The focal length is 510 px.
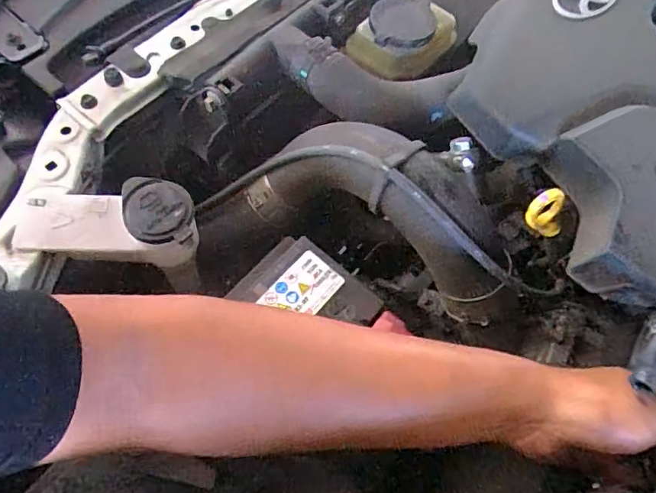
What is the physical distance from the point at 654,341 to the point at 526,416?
0.089m

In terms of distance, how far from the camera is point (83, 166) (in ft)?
1.409

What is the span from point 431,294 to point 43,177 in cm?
37.6

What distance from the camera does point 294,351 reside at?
0.289m

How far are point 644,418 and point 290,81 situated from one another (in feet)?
1.222

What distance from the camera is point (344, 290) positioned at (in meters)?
0.408

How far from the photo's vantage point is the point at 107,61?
470mm

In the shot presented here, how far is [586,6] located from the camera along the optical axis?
44.6 cm

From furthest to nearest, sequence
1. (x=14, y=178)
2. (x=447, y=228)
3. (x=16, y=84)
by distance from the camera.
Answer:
1. (x=16, y=84)
2. (x=14, y=178)
3. (x=447, y=228)

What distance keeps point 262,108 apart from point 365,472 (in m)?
0.319

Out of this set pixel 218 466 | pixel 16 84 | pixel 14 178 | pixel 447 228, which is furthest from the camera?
pixel 16 84

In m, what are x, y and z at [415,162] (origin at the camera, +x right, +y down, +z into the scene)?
(0.066, -0.066, 0.389)

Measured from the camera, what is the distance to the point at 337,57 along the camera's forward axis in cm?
46.2

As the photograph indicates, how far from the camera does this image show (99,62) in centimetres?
47.5

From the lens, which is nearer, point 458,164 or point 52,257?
point 52,257

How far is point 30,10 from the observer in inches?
19.49

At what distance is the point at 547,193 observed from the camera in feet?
1.217

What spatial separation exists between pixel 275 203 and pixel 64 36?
27.6cm

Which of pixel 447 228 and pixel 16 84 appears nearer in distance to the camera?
pixel 447 228

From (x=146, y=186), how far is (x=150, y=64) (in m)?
0.160

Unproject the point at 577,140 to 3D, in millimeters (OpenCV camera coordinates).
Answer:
(187, -81, 384)

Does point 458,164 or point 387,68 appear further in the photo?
point 387,68

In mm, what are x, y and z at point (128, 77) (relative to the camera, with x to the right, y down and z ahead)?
(-191, -162, 465)
